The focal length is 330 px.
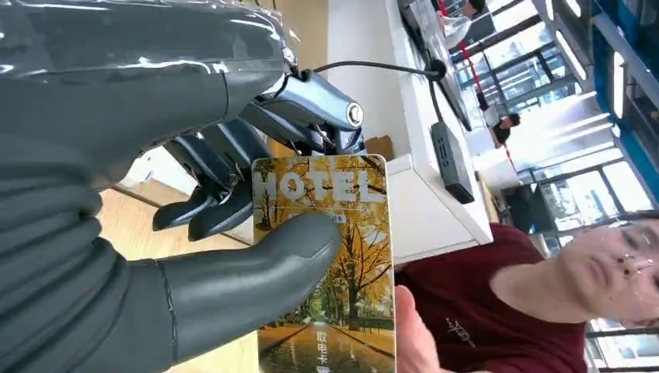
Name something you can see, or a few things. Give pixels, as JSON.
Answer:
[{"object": "card", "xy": [343, 257]}]

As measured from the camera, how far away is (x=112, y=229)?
0.301m

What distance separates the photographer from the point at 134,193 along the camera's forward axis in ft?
1.082
